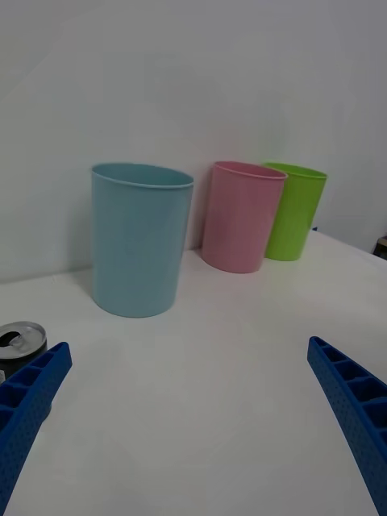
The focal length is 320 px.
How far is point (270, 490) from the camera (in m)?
0.296
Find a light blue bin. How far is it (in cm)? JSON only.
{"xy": [139, 226], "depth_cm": 44.7}
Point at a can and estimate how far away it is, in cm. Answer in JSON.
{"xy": [19, 344], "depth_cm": 29.8}
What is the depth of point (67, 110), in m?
0.511
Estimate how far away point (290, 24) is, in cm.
69.9
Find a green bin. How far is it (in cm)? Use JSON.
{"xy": [298, 203], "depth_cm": 74.7}
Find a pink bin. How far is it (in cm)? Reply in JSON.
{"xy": [242, 208], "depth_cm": 66.1}
